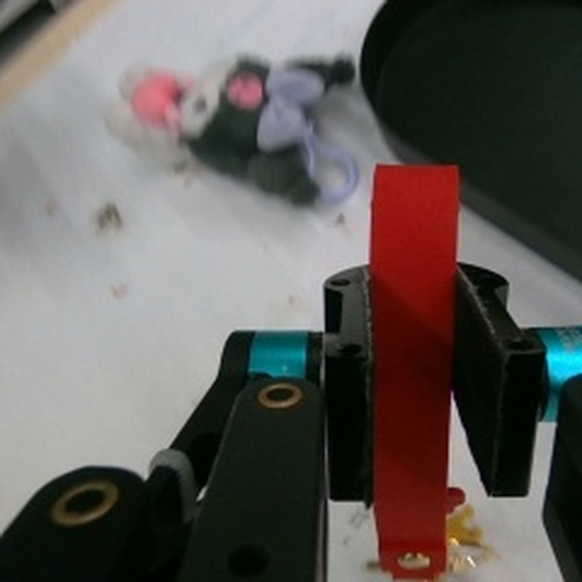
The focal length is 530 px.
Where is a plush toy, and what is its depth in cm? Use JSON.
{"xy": [226, 117], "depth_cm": 26.2}
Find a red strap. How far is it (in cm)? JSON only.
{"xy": [415, 204], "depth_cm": 8.7}
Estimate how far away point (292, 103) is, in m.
0.27
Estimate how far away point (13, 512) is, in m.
0.27
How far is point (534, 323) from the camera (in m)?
0.23
